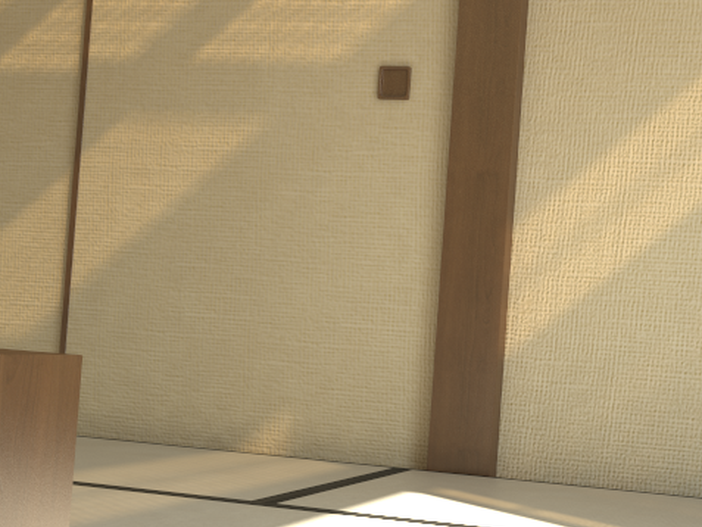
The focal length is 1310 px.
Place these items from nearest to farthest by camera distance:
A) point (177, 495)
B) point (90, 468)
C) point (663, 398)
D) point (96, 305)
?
point (177, 495) → point (90, 468) → point (663, 398) → point (96, 305)

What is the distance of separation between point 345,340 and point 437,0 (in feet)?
3.48

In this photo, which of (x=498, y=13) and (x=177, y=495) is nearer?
(x=177, y=495)

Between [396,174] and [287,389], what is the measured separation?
736mm

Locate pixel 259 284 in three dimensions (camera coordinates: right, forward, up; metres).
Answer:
(-0.28, 4.08, -0.07)

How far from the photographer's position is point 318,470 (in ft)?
11.7

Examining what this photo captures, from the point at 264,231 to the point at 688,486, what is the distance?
1499 millimetres

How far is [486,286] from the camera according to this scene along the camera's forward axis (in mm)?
3731

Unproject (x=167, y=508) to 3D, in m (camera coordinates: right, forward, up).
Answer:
(-0.37, 2.70, -0.50)

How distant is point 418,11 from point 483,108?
402mm

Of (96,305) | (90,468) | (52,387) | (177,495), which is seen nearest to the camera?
(52,387)

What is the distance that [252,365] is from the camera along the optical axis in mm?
4071

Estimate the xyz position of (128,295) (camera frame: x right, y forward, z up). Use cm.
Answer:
(-70, 424, -10)

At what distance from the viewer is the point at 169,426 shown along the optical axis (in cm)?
416

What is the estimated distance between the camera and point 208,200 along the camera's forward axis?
4.16 meters

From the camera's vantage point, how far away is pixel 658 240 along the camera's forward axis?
3633 mm

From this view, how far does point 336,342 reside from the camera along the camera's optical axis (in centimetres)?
397

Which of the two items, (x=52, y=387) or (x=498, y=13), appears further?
(x=498, y=13)

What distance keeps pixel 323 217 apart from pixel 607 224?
2.89ft

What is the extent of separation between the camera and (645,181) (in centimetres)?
366

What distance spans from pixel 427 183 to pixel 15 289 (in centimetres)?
146

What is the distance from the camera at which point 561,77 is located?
377cm
